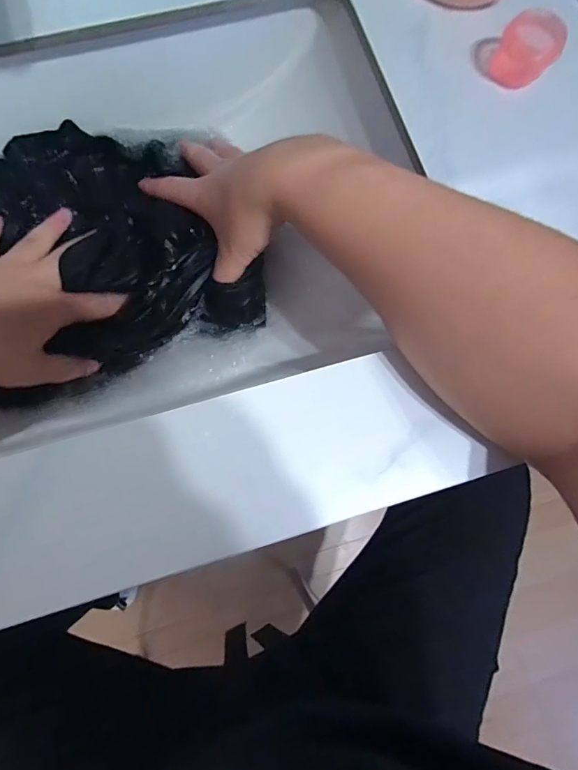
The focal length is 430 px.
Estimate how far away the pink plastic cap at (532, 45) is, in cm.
31.1
